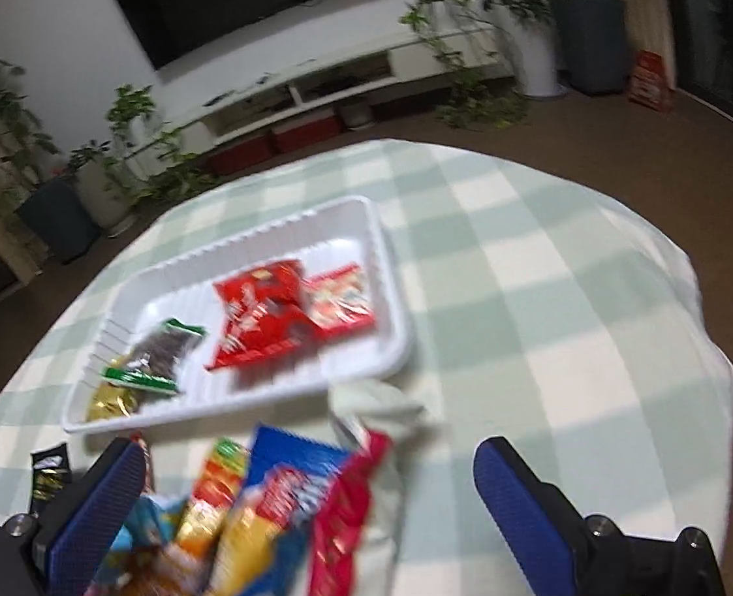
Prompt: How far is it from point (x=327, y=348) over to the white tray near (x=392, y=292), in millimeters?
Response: 59

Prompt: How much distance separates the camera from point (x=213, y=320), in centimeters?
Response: 33

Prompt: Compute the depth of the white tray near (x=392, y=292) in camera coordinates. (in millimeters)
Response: 249

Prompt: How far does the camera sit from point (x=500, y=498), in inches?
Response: 4

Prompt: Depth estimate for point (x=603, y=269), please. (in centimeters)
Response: 24

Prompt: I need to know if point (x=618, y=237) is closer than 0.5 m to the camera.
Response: Yep

